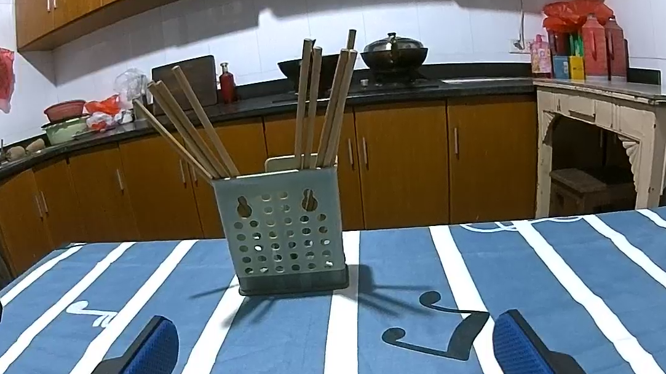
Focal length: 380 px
Which is farther from the spot the photo was taken from, the perforated metal utensil holder or the pale wooden stand?
Answer: the pale wooden stand
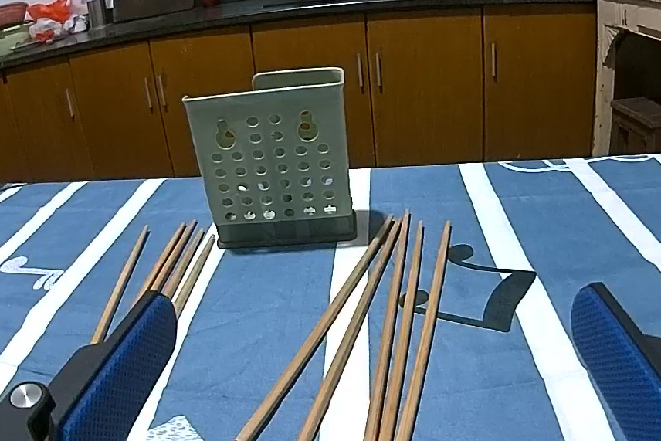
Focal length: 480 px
Which is farther from the spot the photo was taken from, the wooden stick at pixel (x=245, y=439) or the utensil holder?
Answer: the utensil holder
